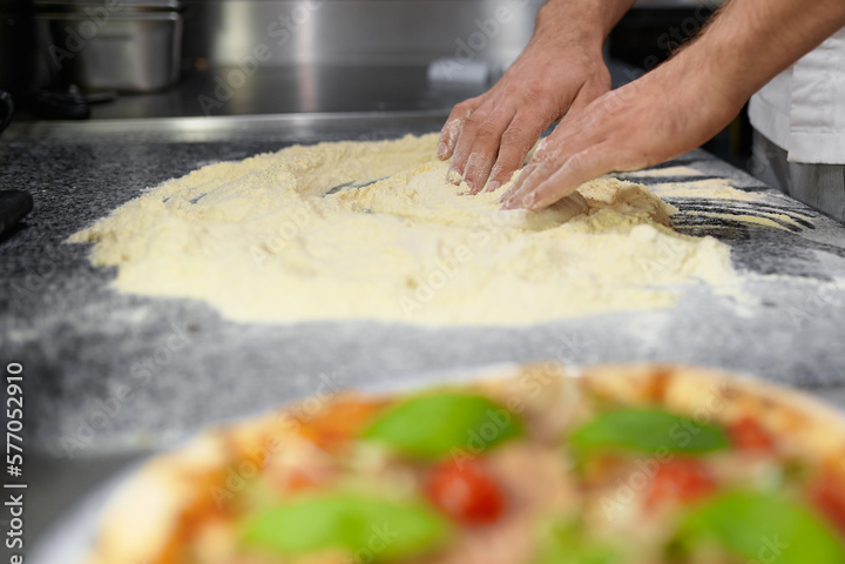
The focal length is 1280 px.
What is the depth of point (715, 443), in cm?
52.1
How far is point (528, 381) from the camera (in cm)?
55.6
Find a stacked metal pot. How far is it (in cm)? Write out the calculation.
Pixel: (109, 32)
Endpoints: (36, 18), (180, 46)
Size in the image = √((180 - 36)² + (46 - 18)²) = 147 px
True size ≈ 15.8 cm
Depth = focal length × true size / size in the image = 1280 × 15.8 / 147 = 137.6 cm
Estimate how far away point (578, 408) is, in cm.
54.9
